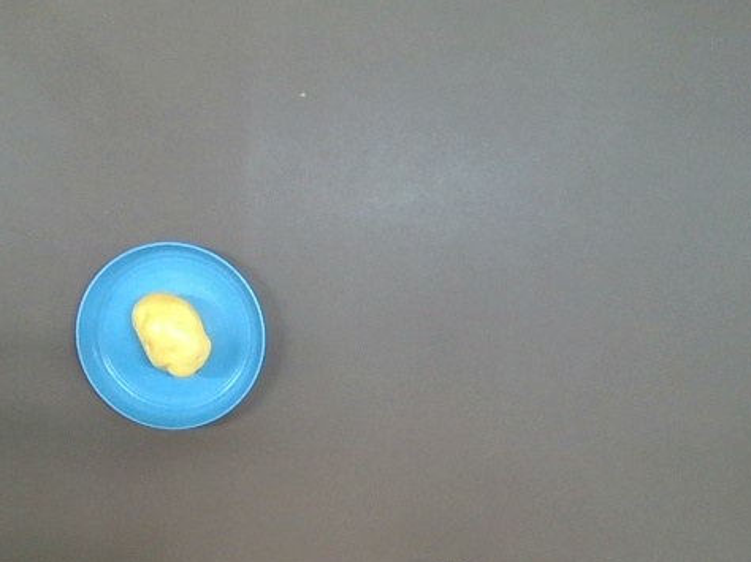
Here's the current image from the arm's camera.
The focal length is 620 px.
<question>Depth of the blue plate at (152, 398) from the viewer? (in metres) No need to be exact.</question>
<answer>0.66 m</answer>
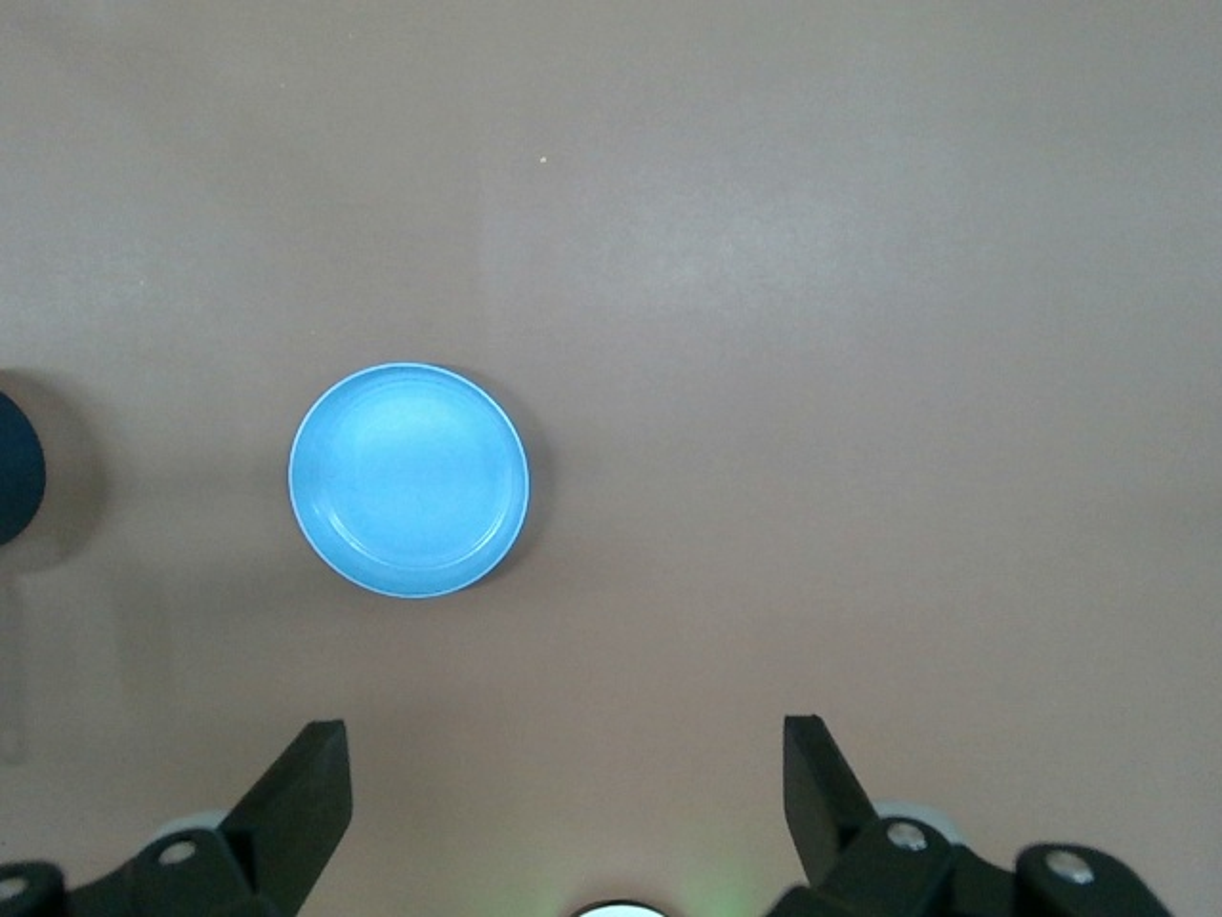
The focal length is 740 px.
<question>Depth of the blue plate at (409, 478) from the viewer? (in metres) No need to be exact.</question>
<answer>0.62 m</answer>
